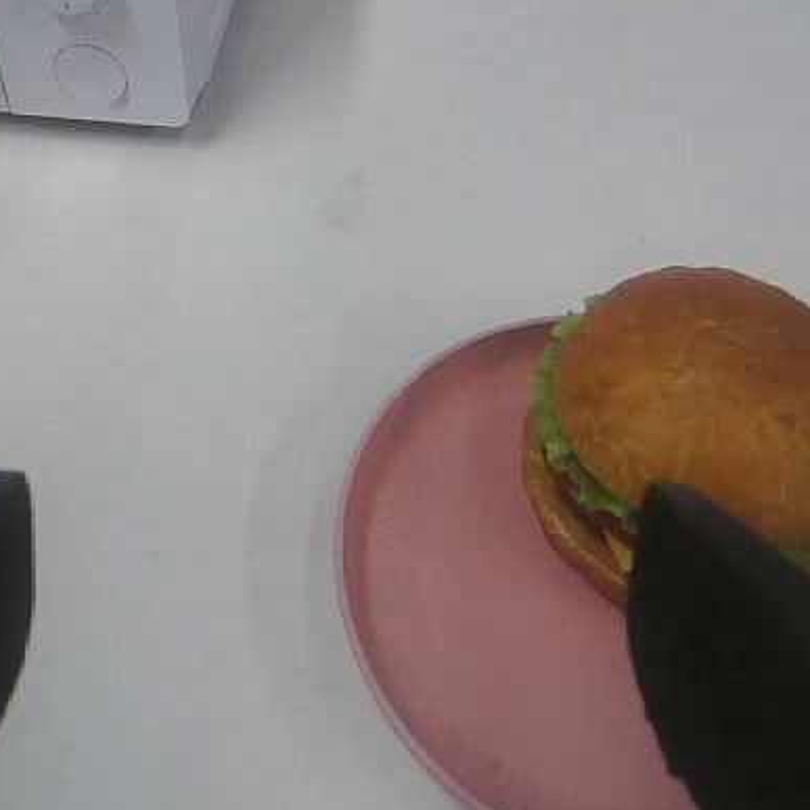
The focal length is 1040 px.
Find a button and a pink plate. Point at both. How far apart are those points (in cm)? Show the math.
Button: pixel (88, 74), depth ≈ 51.6 cm
Pink plate: pixel (490, 651), depth ≈ 36.0 cm
Difference in the image plane ≈ 28.8 cm
Depth difference = 51.6 − 36.0 = 15.6 cm
Total distance = √(difference in the image plane² + depth difference²) = √(28.8² + 15.6²) = 32.8 cm
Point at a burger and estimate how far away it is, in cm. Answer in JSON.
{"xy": [693, 377], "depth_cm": 32.1}
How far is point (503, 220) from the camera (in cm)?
51.3
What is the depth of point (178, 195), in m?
0.523
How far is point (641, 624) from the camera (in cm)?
12.0
